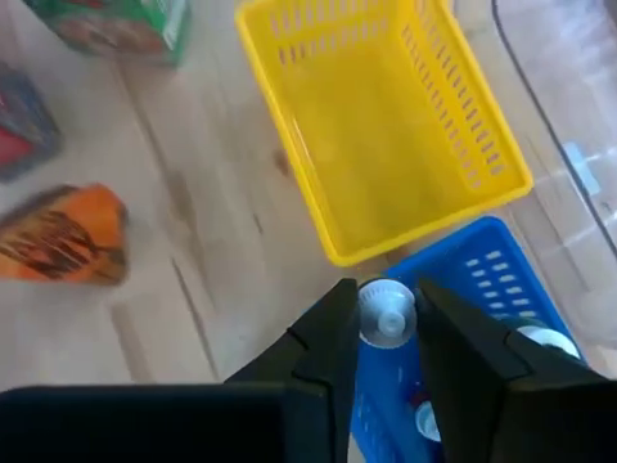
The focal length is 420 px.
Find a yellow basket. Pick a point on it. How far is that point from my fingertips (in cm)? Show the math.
Where the fingertips would meet: at (394, 302), depth ≈ 10.9 cm
Yellow basket: at (406, 160), depth ≈ 27.0 cm
Forward = object depth − fingertip depth = 27.0 − 10.9 = 16.1 cm
Right of the fingertips ≈ 2.3 cm
Down from the fingertips ≈ -6.4 cm
Straight-line distance = √(forward² + right² + down²) = √(16.1² + 2.3² + (-6.4)²) = 17.5 cm
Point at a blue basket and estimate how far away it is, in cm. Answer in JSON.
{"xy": [473, 263], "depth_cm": 24.3}
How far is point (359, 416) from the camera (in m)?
0.200
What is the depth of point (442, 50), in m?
0.239
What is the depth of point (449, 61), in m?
0.236
